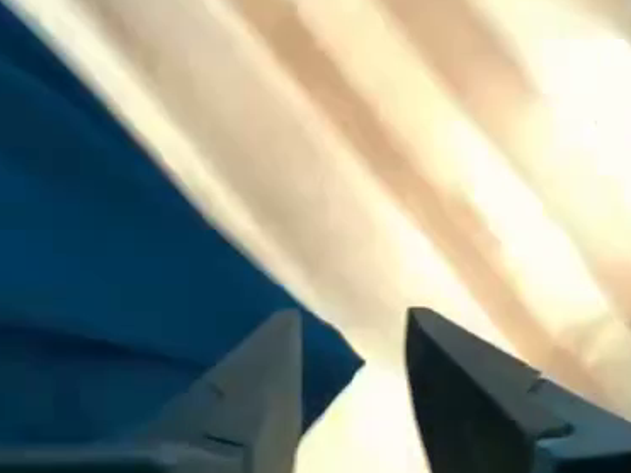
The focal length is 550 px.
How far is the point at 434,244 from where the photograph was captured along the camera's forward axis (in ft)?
0.673

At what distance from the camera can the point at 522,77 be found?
0.706 feet

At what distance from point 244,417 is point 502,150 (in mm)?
177

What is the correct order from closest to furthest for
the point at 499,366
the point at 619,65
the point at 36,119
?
the point at 499,366 → the point at 36,119 → the point at 619,65

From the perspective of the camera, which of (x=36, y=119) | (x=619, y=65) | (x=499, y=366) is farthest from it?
(x=619, y=65)

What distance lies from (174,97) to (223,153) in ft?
0.084

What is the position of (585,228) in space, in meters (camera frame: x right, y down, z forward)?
(0.106, -0.003, 0.217)

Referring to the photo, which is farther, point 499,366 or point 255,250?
point 255,250

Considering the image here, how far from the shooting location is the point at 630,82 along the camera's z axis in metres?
0.224

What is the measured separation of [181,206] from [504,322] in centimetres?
12.6

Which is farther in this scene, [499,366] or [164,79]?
[164,79]

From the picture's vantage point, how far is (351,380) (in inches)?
7.62

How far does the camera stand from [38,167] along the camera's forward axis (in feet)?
0.584

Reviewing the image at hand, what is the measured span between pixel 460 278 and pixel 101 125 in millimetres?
138

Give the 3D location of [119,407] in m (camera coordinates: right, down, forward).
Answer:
(-0.064, 0.056, 0.180)

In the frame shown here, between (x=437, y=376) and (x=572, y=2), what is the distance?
0.196 metres

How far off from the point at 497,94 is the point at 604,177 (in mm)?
55

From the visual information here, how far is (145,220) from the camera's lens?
0.184m

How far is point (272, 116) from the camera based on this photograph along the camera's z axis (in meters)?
0.196

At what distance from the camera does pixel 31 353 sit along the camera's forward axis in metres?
0.175

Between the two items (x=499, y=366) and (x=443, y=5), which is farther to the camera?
(x=443, y=5)

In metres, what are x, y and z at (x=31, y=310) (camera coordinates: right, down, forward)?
(-0.090, 0.023, 0.172)

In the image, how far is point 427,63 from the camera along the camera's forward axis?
20.8cm
